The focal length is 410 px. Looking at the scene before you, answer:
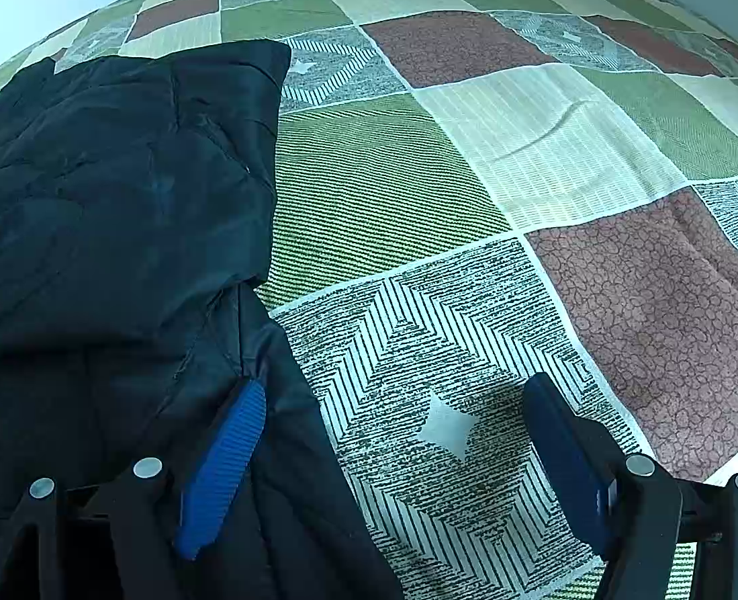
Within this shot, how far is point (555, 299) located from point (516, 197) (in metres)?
0.047

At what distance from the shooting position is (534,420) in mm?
96

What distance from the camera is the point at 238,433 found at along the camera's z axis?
0.090 m

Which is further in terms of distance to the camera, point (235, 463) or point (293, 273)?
point (293, 273)

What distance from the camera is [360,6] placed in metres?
0.270

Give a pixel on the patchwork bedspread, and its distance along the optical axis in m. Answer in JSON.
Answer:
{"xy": [524, 150], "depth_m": 0.163}

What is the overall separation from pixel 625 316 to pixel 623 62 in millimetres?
220

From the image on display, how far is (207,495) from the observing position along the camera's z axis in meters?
0.072

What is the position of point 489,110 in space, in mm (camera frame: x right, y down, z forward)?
(58, -93, 181)

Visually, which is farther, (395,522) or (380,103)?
(380,103)

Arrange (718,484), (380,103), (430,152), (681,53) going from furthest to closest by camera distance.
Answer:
(681,53) > (380,103) > (430,152) > (718,484)

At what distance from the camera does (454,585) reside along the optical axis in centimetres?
8.1

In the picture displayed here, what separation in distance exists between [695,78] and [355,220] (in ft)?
0.994

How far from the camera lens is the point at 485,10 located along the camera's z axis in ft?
0.849

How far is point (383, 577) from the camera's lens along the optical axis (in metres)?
0.082

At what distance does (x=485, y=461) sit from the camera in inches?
3.92

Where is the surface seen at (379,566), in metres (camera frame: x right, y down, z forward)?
(0.002, 0.064, 0.084)

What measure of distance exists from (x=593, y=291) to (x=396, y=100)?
0.133 m
